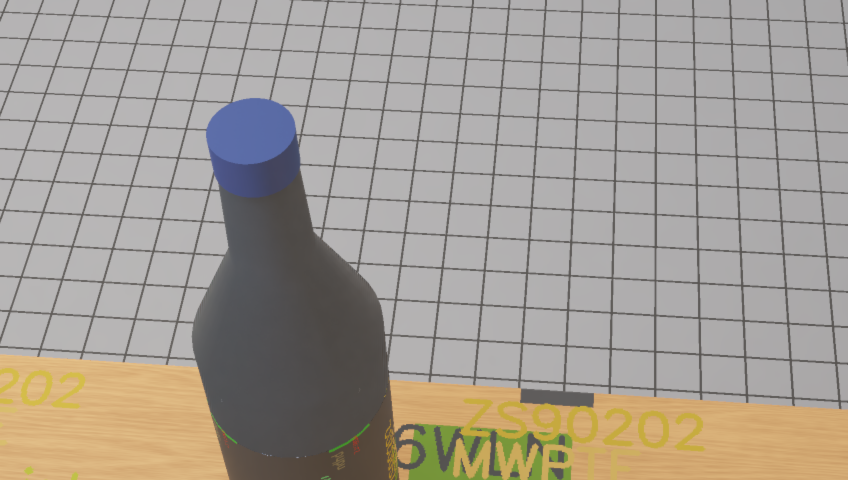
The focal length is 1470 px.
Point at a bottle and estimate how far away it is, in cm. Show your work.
Pixel: (287, 322)
Edges: (202, 301), (369, 284)
Apparent size = sqrt((369 - 202)^2 + (301 - 284)^2) = 168 px
True size: about 6.5 cm
Depth = focal length * true size / apparent size = 1470 * 6.5 / 168 = 56.9 cm
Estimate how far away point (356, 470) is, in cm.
60.9
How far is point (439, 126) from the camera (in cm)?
187.9
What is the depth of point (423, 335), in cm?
167.9
